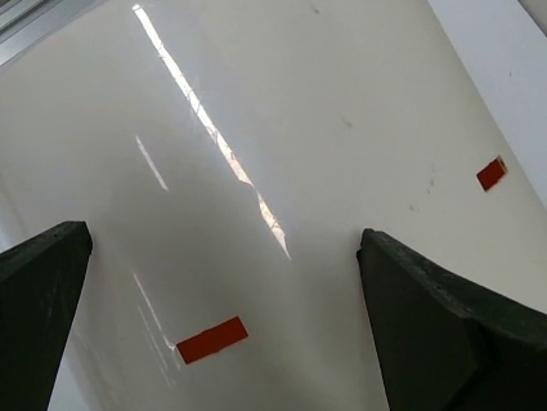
Let me check the distance from the white cylinder at pixel (279,191) to the metal rail at pixel (22,36). Roughly is fine. Tell me briefly. That's roughly 34 centimeters.
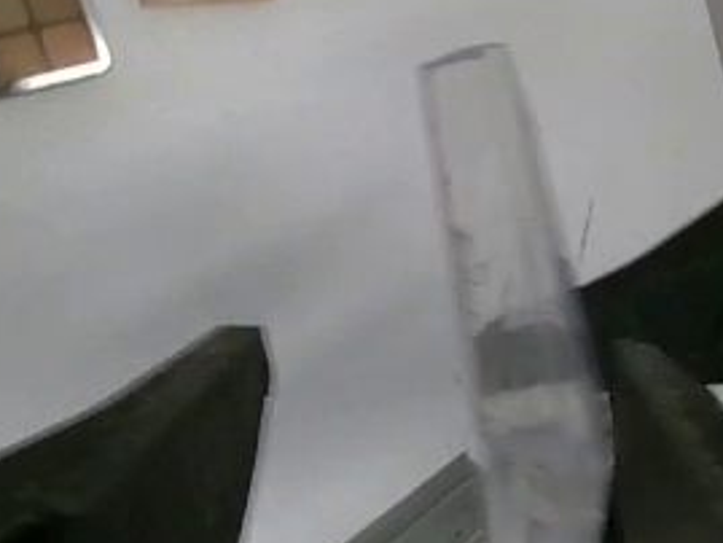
Let me check the distance from pixel (321,211) to pixel (194,251). Roughly is fine. Tell me briefly. That's roughly 7 centimeters.
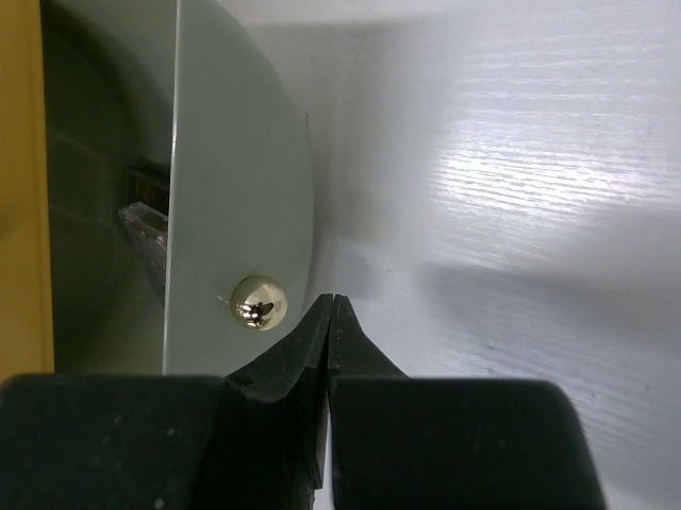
Let me check the distance from pixel (599,463) to the small brass knob at pixel (259,301). Roughly is fine. Tell me briefly. That's roughly 14 centimeters.
